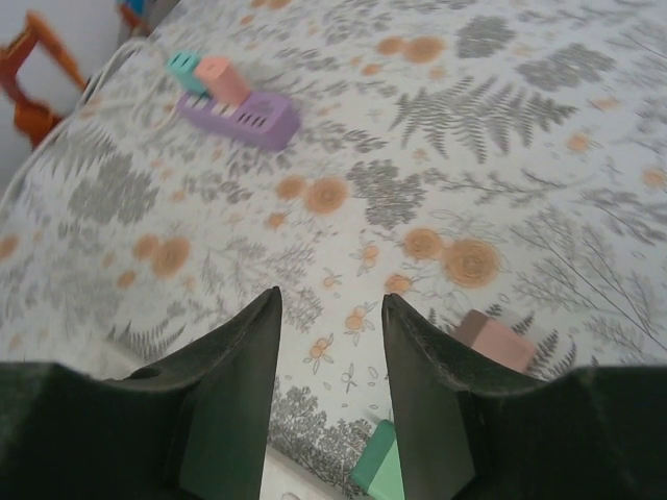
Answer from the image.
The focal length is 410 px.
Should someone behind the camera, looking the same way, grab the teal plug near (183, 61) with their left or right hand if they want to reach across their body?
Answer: right
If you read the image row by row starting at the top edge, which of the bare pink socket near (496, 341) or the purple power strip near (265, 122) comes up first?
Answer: the purple power strip
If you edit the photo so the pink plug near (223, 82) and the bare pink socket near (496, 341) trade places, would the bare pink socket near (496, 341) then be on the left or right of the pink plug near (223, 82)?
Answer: left
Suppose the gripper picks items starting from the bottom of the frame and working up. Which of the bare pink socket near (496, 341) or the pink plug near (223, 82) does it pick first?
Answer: the bare pink socket
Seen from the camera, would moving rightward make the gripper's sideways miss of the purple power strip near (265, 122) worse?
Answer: yes
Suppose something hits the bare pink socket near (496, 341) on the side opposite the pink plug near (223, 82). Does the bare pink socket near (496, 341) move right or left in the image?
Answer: left
